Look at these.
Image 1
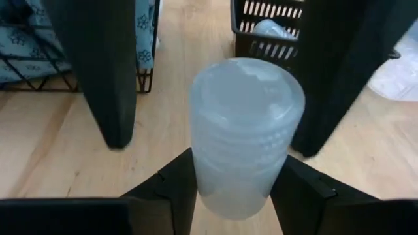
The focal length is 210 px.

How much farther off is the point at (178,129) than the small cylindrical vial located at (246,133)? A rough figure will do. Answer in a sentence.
Relative to the small cylindrical vial located at (246,133), the point at (178,129) is further back by 12 cm.
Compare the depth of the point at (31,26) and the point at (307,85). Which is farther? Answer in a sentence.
Comparing the point at (307,85) and the point at (31,26), the more distant object is the point at (31,26).
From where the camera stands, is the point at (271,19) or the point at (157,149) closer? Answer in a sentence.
Between the point at (157,149) and the point at (271,19), the nearer to the camera turns out to be the point at (157,149).
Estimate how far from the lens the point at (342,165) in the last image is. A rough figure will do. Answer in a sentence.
From where the picture was taken, the point at (342,165) in the last image is about 17 cm away.
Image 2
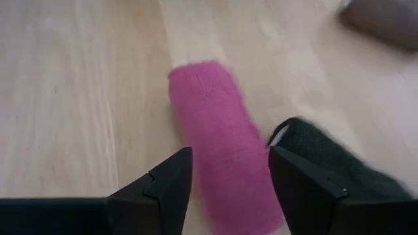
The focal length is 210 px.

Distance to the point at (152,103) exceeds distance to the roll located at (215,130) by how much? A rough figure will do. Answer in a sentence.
Compared with the roll located at (215,130), the point at (152,103) is farther from the lens by 3 cm.
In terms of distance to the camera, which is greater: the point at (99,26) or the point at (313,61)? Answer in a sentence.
Depth comparison of the point at (99,26) and the point at (313,61): the farther is the point at (313,61).
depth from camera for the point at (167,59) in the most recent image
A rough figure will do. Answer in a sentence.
The estimated depth of the point at (167,59) in the most recent image from the camera is 17 cm.
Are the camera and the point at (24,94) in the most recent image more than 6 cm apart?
Yes.
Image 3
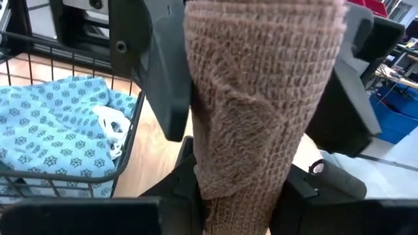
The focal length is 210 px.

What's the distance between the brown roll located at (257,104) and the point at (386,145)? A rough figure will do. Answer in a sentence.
Taking depth into account, the brown roll located at (257,104) and the point at (386,145) are 324 cm apart.
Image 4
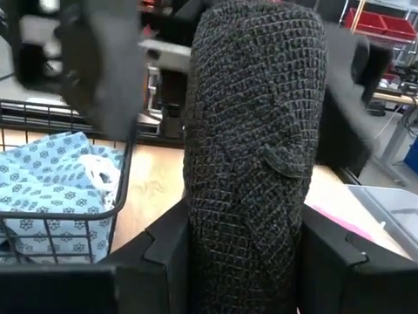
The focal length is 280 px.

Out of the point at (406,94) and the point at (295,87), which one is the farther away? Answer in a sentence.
Between the point at (406,94) and the point at (295,87), the one lying at greater depth is the point at (406,94).
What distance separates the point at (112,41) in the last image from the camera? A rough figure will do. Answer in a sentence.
Along the camera's viewing axis, the point at (112,41) in the last image is 11 cm out.
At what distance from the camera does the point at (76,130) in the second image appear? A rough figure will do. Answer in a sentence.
The point at (76,130) in the second image is at a depth of 14 cm.
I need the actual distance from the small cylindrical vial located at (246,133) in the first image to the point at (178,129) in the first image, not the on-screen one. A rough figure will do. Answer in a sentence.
The distance from the small cylindrical vial located at (246,133) in the first image to the point at (178,129) in the first image is 12 cm.
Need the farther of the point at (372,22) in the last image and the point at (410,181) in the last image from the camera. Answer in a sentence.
Measured from the camera, the farther of the point at (372,22) in the last image and the point at (410,181) in the last image is the point at (372,22) in the last image.
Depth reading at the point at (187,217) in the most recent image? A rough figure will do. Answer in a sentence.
The z-distance from the camera to the point at (187,217) in the most recent image is 8 cm.
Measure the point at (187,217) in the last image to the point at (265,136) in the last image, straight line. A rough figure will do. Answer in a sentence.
The estimated distance from the point at (265,136) in the last image to the point at (187,217) in the last image is 3 cm.
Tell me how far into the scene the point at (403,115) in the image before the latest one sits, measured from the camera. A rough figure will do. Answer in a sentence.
Relative to the camera, the point at (403,115) in the image before the latest one sits at a depth of 226 cm.
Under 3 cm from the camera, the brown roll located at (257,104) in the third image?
No.
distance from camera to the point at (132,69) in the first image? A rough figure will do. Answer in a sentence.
The z-distance from the camera to the point at (132,69) in the first image is 7 cm.
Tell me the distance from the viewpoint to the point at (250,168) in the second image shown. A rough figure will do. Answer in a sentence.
From where the picture was taken, the point at (250,168) in the second image shown is about 12 cm away.
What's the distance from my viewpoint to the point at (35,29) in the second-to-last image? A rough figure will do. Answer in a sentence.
The image puts the point at (35,29) in the second-to-last image at a depth of 47 cm.
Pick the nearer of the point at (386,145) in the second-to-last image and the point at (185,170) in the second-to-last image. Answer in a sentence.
Weighing the point at (386,145) in the second-to-last image against the point at (185,170) in the second-to-last image for camera distance, the nearer is the point at (185,170) in the second-to-last image.
